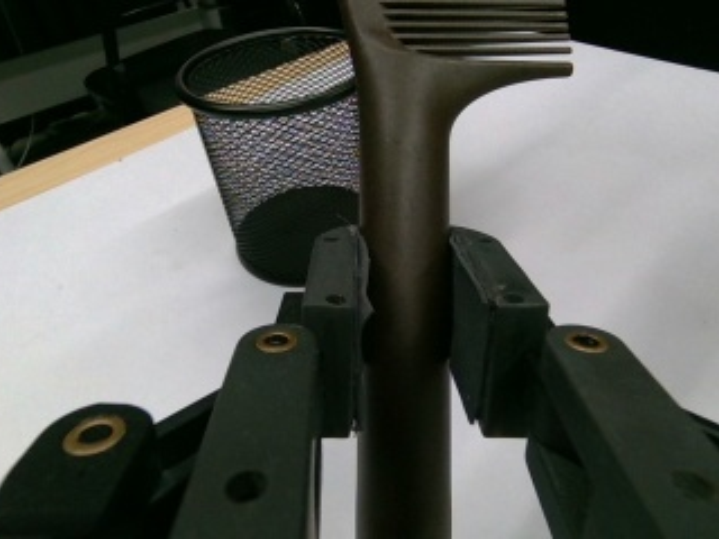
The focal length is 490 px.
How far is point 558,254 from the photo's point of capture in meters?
0.251

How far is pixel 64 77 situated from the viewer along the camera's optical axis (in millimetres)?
1393

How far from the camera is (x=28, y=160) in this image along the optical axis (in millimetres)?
1677

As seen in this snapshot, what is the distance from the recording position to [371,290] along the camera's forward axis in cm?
9.4

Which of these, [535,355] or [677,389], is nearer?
[535,355]

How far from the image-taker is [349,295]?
79 millimetres

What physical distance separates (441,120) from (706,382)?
0.582 feet

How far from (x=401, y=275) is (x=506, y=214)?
0.207 m

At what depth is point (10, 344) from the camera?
0.784 feet

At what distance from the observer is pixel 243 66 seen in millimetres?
236

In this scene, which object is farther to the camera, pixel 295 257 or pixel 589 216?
pixel 589 216

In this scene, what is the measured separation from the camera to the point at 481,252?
9.1 cm

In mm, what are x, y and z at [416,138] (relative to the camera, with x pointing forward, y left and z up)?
(87, -10, 23)

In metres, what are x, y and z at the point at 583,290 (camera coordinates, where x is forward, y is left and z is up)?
(0.232, -0.108, -0.010)

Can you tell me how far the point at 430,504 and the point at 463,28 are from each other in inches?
3.45

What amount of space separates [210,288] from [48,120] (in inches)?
74.42

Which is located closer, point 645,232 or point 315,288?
point 315,288

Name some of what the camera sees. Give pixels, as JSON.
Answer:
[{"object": "mesh cup", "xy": [277, 144]}]
